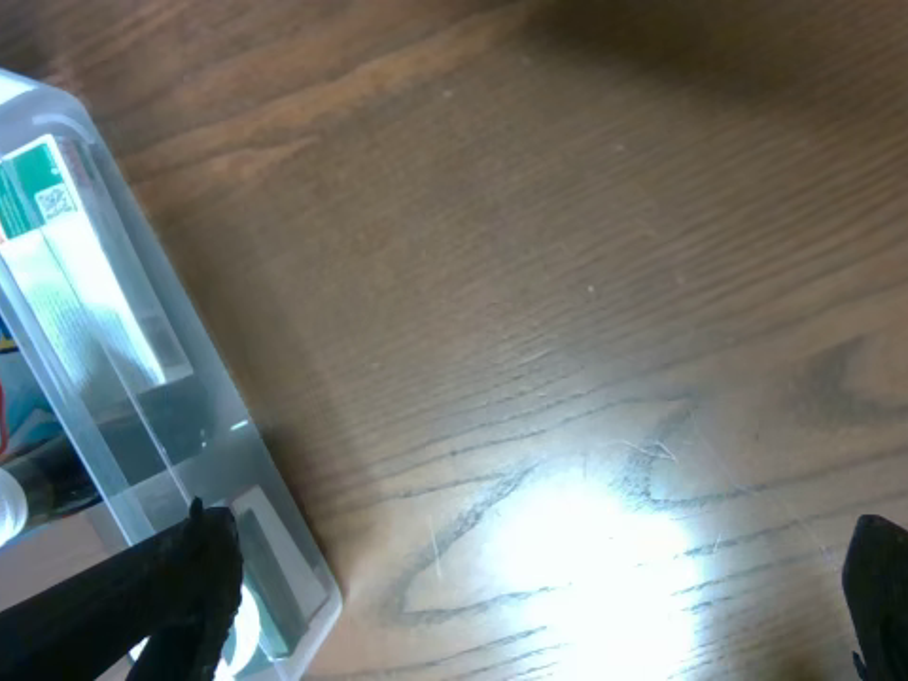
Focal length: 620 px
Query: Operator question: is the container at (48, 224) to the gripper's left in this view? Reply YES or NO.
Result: YES
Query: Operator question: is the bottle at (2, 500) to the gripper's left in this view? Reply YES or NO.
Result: YES
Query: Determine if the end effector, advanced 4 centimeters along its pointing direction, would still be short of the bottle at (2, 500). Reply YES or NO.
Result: YES
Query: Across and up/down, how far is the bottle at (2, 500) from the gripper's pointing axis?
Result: 0.185 meters left, 0.066 meters down
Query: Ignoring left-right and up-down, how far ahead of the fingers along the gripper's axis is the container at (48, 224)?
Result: 0.191 meters
